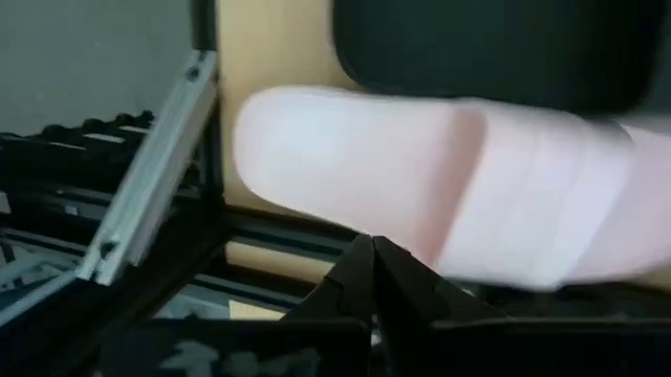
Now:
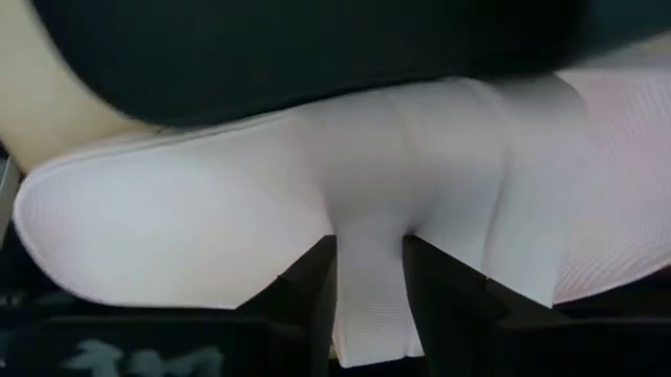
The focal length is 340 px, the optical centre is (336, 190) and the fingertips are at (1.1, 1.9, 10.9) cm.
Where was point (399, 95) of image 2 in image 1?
[538, 115]
